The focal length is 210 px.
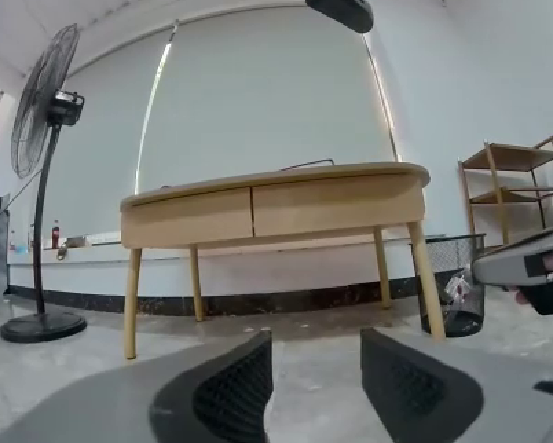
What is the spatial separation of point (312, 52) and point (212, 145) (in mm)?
1062

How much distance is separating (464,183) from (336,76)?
1.15 m

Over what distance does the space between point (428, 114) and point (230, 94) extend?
1.33 m

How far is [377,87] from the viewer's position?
126.9cm

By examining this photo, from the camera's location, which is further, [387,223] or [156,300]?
[156,300]

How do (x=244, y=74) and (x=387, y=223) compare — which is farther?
(x=244, y=74)

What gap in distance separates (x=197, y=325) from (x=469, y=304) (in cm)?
98.9

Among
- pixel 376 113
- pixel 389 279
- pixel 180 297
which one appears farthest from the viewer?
pixel 376 113

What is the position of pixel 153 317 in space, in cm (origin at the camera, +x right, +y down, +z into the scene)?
(-64.5, 47.5, 96.3)

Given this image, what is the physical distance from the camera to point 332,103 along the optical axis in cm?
128.3

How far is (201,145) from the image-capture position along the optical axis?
1352 millimetres

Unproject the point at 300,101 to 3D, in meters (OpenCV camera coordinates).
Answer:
(0.141, -0.823, 1.313)

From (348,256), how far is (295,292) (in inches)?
11.84

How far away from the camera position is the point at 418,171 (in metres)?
0.41

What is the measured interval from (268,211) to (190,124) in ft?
4.19

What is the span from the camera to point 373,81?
1.28 m

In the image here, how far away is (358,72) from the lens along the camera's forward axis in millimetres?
1305

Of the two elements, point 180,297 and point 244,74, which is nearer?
point 180,297

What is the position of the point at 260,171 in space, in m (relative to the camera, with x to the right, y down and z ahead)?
(-0.100, -0.306, 1.269)

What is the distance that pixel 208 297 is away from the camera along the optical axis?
982 millimetres

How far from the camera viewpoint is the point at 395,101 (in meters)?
1.11

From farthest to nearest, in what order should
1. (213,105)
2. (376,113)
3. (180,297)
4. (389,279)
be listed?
(213,105), (376,113), (180,297), (389,279)

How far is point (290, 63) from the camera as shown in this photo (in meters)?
1.38
